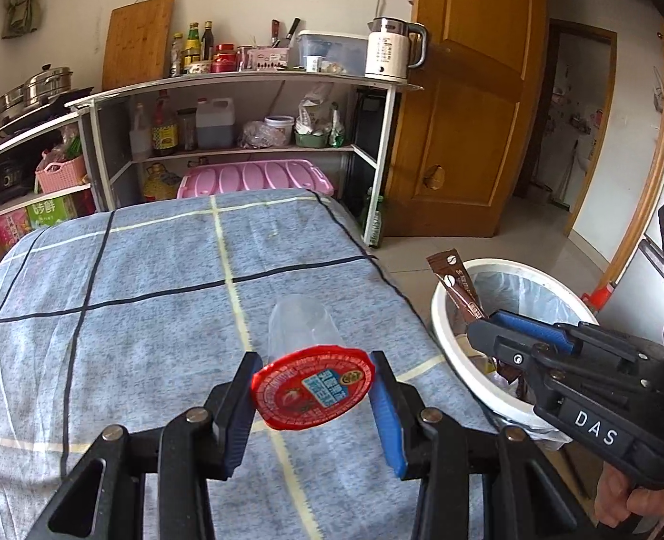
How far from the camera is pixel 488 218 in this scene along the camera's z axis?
1443 mm

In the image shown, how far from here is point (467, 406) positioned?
0.197 meters

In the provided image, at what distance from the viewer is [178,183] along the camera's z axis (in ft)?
3.596

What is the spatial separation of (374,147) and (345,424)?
112.5 cm

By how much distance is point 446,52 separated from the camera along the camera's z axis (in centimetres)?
85.2

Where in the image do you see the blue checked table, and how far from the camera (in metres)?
(135,317), 0.224 metres

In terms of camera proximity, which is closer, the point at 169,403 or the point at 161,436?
the point at 161,436

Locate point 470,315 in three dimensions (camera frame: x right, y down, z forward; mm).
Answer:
(82, 26, 157)

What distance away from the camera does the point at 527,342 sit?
11.7cm

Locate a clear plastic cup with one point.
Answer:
(305, 370)

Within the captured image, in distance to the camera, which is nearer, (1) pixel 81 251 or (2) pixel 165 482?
(2) pixel 165 482

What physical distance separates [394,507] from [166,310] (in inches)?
9.62

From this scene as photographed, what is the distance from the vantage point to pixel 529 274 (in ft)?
1.116

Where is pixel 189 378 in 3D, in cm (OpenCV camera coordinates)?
(-10.6, 8.0, 19.0)

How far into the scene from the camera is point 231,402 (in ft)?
0.255

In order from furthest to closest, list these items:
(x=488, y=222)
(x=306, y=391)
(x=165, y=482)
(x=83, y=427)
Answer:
(x=488, y=222) > (x=83, y=427) > (x=306, y=391) > (x=165, y=482)

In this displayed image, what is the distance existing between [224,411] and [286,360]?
0.025 m

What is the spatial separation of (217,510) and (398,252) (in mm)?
1244

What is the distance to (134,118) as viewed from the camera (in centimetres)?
84.5
